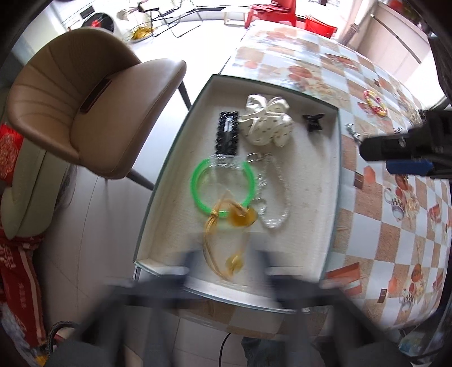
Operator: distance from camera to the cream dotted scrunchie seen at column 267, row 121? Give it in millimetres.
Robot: 197 mm from the camera.
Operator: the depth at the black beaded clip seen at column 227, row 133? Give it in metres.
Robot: I'd estimate 0.226 m.
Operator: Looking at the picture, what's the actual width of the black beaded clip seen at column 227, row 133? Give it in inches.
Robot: My estimate is 1.2 in.
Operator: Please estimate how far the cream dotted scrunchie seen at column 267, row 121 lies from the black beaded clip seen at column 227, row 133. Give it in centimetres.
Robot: About 5.7 cm.
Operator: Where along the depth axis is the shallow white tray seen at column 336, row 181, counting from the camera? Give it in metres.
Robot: I'd estimate 0.189 m.
